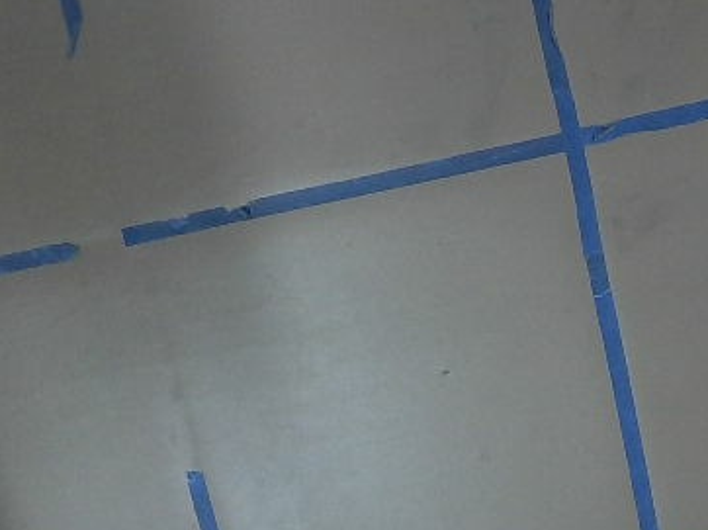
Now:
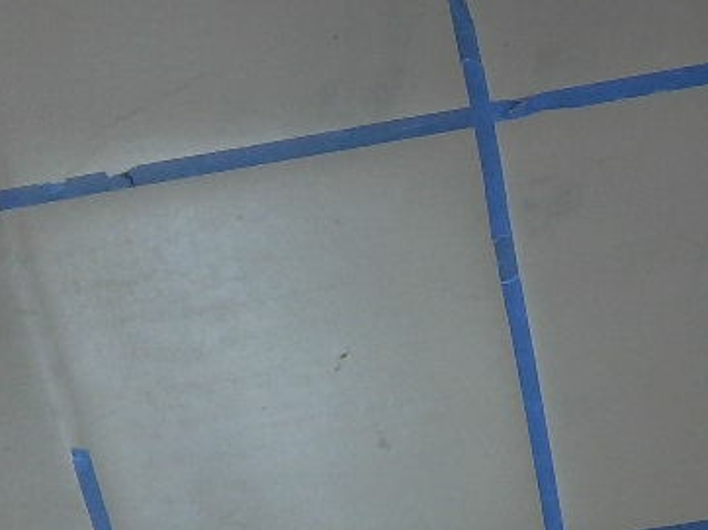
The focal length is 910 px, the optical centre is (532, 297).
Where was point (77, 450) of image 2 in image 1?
[192, 473]
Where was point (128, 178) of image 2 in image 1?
[245, 212]
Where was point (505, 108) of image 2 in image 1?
[594, 133]
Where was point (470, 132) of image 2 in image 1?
[562, 156]
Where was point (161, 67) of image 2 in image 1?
[277, 108]
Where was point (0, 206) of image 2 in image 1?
[127, 242]
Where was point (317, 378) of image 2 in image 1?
[421, 395]
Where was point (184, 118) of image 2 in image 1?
[298, 154]
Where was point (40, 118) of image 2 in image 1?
[166, 159]
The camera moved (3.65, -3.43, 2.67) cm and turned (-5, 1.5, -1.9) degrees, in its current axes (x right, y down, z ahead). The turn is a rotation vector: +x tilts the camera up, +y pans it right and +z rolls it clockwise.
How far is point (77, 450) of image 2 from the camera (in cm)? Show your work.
In image 1: (192, 473)
Lens distortion: small
With the camera's turn undone = (192, 473) rotated by (5, -1.5, 1.9) degrees = (165, 381)
Parallax in x = 165 - 77 = 88 px
Pixels from centre = 165 - 532 = -367 px
Depth = (focal length * move right - pixels from centre * move ahead) / parallax = (910 * 3.65 - (-367) * 2.67) / 88 = (3321.5 - (-979.89)) / 88 = 4301.39 / 88 = 48.9 cm
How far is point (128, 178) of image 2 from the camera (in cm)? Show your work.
In image 1: (245, 212)
Lens distortion: small
With the camera's turn undone = (245, 212) rotated by (5, -1.5, 1.9) degrees = (219, 120)
Parallax in x = 219 - 128 = 91 px
Pixels from centre = 219 - 532 = -313 px
Depth = (focal length * move right - pixels from centre * move ahead) / parallax = (910 * 3.65 - (-313) * 2.67) / 91 = (3321.5 - (-835.71)) / 91 = 4157.21 / 91 = 45.7 cm
